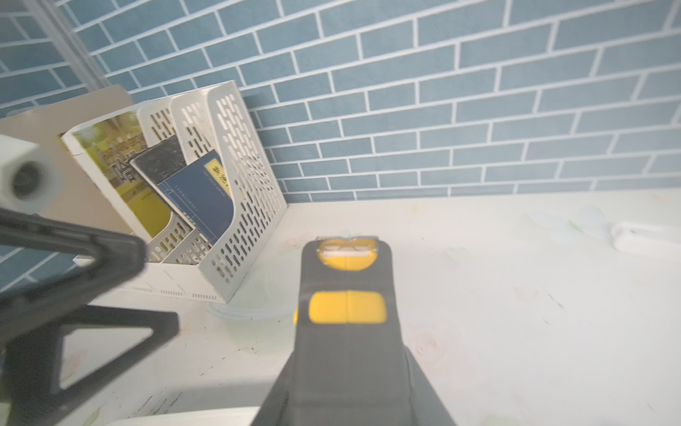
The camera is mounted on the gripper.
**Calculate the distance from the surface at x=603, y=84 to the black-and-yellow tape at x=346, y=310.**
538 mm.

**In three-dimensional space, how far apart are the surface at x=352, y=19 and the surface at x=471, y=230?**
389 mm.

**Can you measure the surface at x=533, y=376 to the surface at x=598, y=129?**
400 mm.

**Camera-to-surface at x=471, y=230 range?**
427 mm.

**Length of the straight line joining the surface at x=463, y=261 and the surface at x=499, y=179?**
218 mm.

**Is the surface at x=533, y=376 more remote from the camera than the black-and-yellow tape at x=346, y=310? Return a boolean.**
True

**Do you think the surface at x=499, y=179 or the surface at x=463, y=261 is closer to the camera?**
The surface at x=463, y=261.

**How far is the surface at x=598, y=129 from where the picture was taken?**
400 mm.

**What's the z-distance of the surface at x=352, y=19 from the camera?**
391 mm.

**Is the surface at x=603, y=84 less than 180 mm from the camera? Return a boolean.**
False

